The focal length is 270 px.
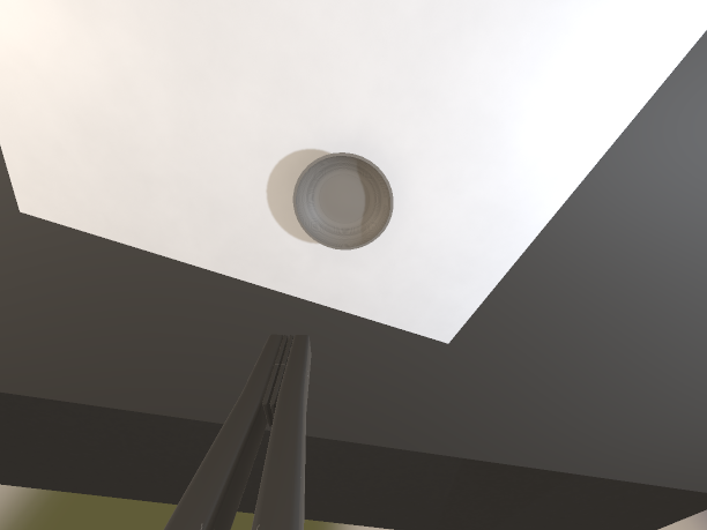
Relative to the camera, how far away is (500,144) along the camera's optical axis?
0.900 ft

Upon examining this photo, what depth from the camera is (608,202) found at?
302 millimetres

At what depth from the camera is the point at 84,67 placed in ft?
0.825

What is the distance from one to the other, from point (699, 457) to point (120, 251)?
45.88 inches

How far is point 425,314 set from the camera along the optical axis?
39.6cm

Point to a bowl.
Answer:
(343, 201)

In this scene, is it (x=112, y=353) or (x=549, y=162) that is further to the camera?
(x=112, y=353)

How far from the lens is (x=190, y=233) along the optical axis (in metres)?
0.339

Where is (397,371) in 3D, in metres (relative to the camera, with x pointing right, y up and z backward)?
(0.076, -0.183, -0.466)

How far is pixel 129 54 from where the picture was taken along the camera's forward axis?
0.245 metres

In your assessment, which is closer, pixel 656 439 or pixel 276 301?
pixel 276 301

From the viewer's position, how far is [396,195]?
0.305 metres

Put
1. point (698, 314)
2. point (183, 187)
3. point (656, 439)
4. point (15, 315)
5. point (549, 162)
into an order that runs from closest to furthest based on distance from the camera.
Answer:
1. point (549, 162)
2. point (183, 187)
3. point (698, 314)
4. point (15, 315)
5. point (656, 439)

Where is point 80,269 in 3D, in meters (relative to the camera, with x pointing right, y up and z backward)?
(-0.375, -0.007, -0.374)

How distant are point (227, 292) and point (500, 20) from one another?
1.379ft

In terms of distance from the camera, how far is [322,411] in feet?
1.765

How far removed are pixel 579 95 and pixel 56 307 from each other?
71.4 cm

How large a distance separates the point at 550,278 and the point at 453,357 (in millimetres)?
185
